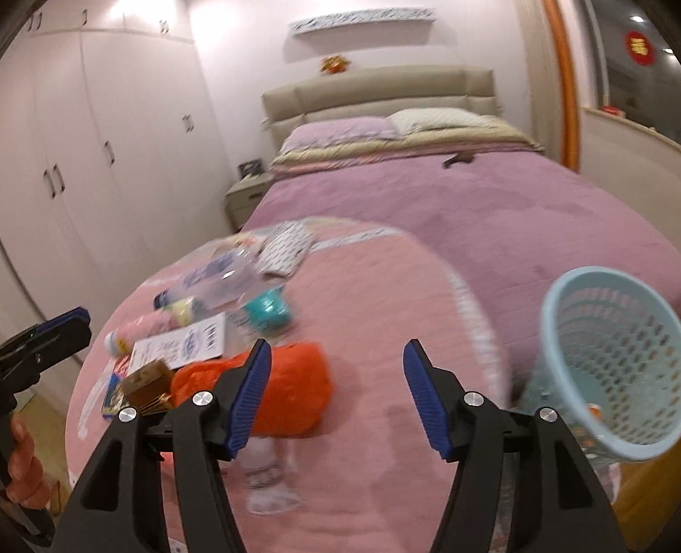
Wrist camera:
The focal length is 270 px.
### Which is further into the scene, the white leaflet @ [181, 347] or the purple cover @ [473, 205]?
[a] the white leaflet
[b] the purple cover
[b]

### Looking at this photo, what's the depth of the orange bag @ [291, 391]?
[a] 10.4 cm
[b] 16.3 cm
[b]

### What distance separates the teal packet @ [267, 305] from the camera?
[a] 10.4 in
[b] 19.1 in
[a]

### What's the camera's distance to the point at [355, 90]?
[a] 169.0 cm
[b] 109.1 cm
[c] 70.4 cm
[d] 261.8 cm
[a]

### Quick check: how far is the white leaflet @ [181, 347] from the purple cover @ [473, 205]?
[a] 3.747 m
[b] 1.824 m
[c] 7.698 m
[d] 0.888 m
[d]

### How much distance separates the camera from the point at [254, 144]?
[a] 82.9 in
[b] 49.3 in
[a]

